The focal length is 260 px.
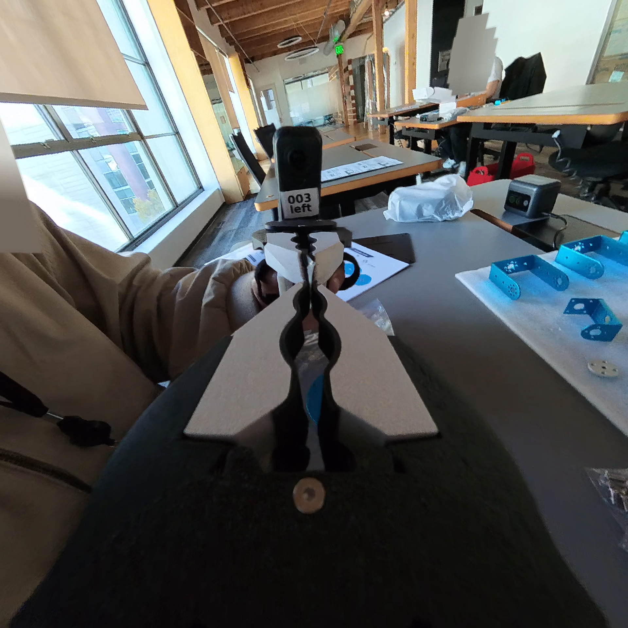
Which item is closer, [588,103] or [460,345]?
[460,345]

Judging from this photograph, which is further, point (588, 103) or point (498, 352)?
point (588, 103)

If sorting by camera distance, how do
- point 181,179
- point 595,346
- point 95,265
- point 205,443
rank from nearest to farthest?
1. point 205,443
2. point 595,346
3. point 95,265
4. point 181,179

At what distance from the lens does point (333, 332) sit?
98mm

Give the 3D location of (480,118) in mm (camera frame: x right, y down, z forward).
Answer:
(1064, -1250, 1682)

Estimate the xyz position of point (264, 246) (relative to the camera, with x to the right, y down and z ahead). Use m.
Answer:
(-0.038, -0.053, 0.204)

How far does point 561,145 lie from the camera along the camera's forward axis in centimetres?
122.7

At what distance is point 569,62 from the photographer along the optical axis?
12.194 ft

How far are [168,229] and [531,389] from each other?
11.031ft

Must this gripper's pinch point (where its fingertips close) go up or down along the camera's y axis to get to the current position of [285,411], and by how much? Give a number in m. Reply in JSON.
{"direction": "down", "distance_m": 0.041}

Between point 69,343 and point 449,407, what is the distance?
1.211 feet

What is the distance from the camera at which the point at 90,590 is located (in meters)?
0.04

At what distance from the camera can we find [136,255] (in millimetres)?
434

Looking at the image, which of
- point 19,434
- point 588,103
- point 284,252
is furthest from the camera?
point 588,103

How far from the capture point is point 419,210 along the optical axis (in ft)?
1.89

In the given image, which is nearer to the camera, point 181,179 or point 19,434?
point 19,434

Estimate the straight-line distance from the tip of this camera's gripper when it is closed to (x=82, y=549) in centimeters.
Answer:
12.7

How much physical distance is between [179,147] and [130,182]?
5.597ft

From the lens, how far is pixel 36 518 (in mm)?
207

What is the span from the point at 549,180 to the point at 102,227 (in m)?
2.98

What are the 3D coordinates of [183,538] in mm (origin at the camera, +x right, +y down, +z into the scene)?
(-22, 38, 44)

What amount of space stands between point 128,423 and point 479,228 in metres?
0.65

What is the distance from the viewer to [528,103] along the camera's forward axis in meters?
1.63

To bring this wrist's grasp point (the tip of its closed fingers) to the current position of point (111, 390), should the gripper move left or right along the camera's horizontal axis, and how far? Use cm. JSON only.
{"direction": "left", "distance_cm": 23.5}

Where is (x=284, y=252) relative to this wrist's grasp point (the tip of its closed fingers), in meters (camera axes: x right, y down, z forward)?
(-0.019, -0.026, 0.026)

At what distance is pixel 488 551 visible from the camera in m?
0.04

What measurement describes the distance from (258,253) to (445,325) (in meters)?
0.42
